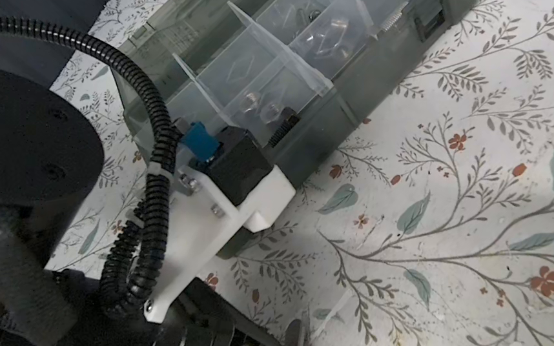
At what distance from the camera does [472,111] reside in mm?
296

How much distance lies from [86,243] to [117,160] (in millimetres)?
91

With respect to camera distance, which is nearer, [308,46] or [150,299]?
[150,299]

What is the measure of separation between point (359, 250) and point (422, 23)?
0.168 meters

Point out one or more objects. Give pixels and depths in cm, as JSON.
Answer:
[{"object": "translucent grey-green plastic organiser box", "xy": [388, 68], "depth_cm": 32.8}]

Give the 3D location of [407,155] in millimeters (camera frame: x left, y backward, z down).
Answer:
(-98, -311, -12)

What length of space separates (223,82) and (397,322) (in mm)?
254

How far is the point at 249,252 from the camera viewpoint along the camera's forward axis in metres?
0.353

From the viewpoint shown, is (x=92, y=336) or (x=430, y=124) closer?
(x=92, y=336)

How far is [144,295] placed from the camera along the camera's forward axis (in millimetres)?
199

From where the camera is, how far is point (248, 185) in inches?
8.89

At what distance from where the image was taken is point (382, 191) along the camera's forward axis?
1.015 ft

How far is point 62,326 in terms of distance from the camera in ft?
0.593

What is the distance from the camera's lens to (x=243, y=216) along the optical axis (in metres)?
0.226

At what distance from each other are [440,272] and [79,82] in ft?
1.927

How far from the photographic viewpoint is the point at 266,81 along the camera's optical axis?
35.8cm

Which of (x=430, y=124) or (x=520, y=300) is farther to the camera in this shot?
(x=430, y=124)

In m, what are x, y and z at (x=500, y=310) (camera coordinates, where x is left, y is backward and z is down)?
(-0.126, -0.229, 0.072)
